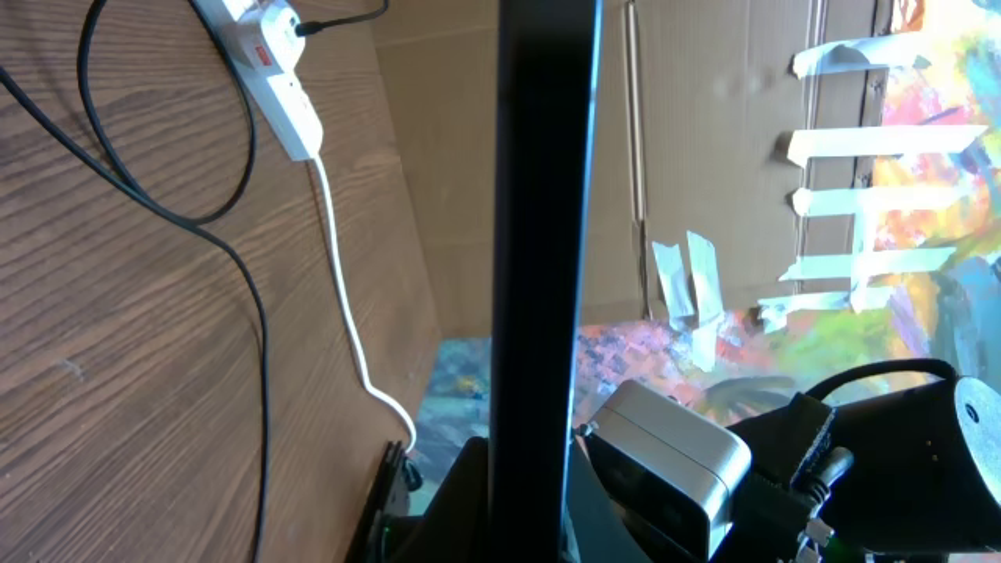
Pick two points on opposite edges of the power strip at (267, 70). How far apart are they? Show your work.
Actual span ≈ 6.3 cm
Edges: (244, 85), (301, 51)
Span in the image = √((301 − 244)² + (85 − 51)²) = 66 px
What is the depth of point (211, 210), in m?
0.41
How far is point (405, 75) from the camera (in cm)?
90.1
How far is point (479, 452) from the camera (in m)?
0.09
